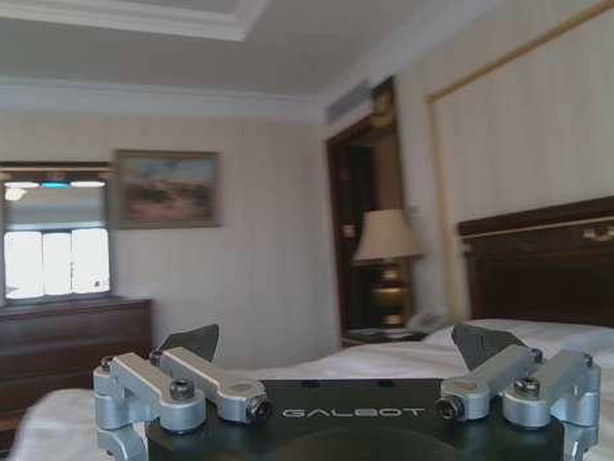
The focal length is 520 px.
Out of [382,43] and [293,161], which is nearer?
[382,43]

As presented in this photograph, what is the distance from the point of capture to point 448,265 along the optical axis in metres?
3.052

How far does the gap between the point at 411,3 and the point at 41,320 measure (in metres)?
2.920

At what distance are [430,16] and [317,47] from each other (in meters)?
0.816

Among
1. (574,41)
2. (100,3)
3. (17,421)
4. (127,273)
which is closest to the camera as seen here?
(17,421)

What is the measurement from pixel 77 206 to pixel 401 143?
2.325m

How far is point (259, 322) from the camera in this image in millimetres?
4173

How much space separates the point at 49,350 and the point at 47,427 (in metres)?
1.939

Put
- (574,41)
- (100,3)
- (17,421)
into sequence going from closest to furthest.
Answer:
(17,421) < (574,41) < (100,3)

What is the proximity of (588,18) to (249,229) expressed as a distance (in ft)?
9.212

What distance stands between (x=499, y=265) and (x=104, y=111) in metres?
2.991

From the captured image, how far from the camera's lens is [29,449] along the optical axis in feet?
4.111

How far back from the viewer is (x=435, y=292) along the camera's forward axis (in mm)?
3174

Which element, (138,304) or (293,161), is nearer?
(138,304)

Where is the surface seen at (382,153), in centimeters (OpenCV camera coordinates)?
(53.4, -54.0, 362.8)

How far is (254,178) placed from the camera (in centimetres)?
427.6

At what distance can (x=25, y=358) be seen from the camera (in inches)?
121.82

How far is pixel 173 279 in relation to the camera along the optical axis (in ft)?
12.949

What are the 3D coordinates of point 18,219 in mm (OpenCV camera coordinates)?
(-1982, -77, 3541)

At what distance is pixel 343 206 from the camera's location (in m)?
4.367

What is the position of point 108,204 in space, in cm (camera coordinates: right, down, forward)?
(-146.0, -18.8, 378.3)

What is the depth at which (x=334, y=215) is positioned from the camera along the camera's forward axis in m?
4.369

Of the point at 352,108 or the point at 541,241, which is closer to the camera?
the point at 541,241
